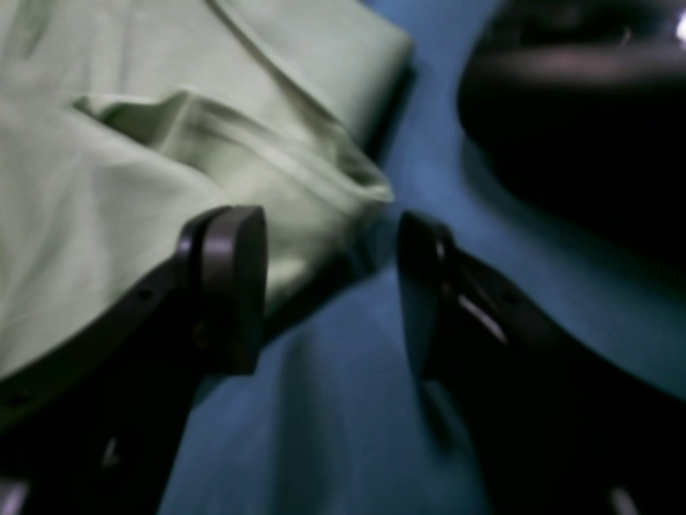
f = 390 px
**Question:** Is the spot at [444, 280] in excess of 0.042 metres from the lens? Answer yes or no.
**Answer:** yes

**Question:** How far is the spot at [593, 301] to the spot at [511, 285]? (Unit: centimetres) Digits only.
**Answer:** 4.3

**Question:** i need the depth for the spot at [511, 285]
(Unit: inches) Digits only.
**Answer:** 3.2

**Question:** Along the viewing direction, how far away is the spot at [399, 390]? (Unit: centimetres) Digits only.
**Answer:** 12.3

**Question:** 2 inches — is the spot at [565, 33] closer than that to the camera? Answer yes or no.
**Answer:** no

